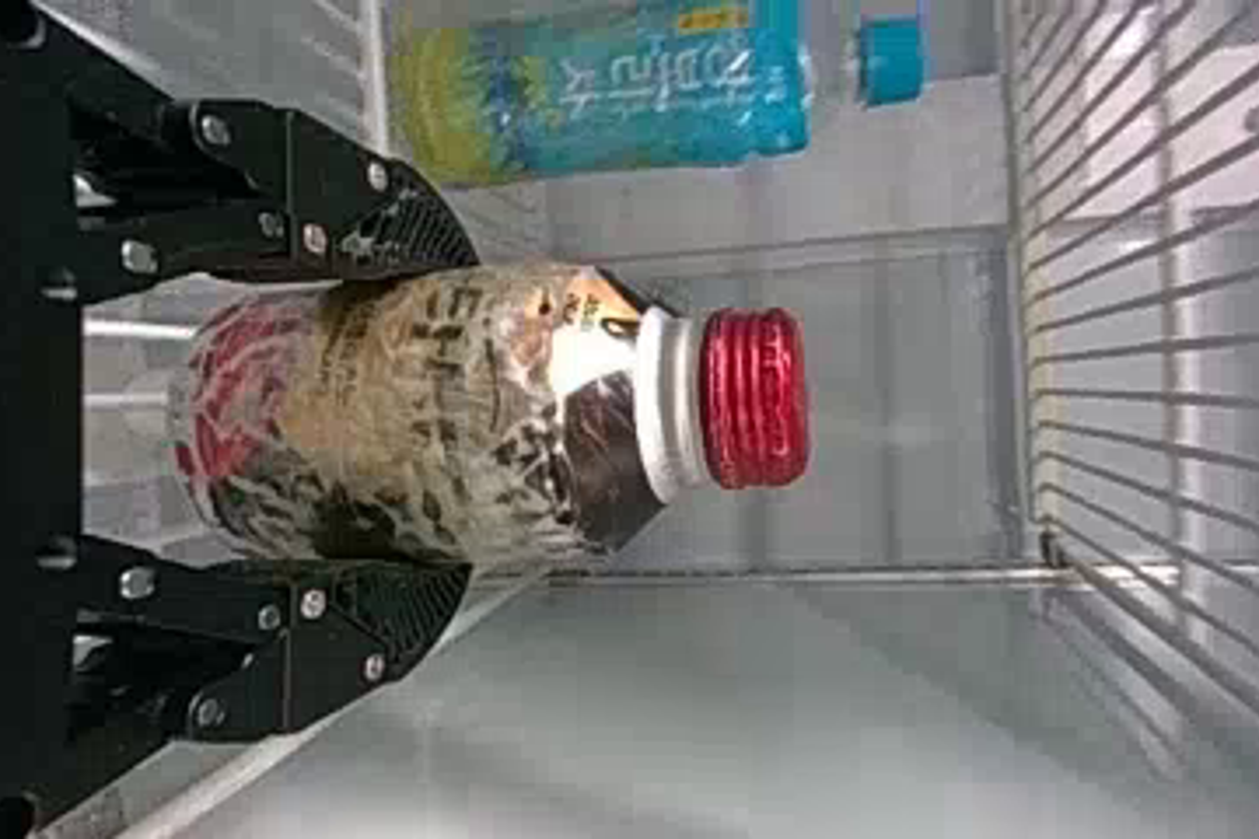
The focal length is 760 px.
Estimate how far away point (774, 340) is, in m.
0.133
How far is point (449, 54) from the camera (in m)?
0.287
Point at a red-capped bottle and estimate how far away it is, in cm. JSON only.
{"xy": [473, 414], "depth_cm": 13.3}
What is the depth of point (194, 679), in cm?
10.5
